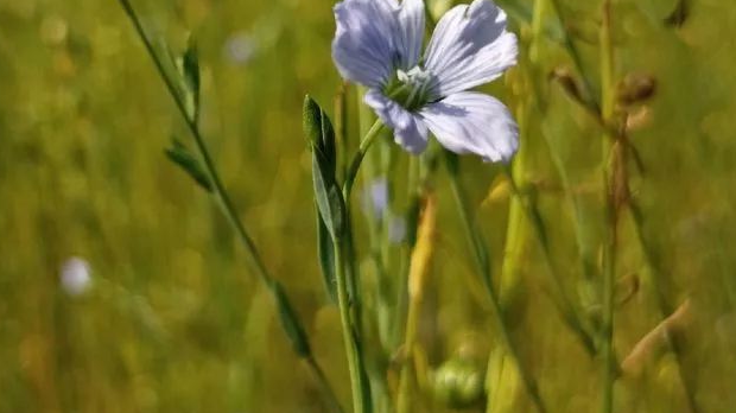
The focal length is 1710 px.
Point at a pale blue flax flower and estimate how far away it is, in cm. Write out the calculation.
Pixel: (430, 75)
Opposite edges: (340, 2), (516, 135)
Apparent span = sqrt((516 - 340)^2 + (135 - 2)^2) = 221 px
Real span ≈ 2.1 cm
Distance from the camera = focal length * real span / apparent span = 1710 * 2.1 / 221 = 16.2 cm
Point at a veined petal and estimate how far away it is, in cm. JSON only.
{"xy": [367, 35], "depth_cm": 16.1}
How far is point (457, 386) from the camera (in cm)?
19.9
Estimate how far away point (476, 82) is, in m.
0.168
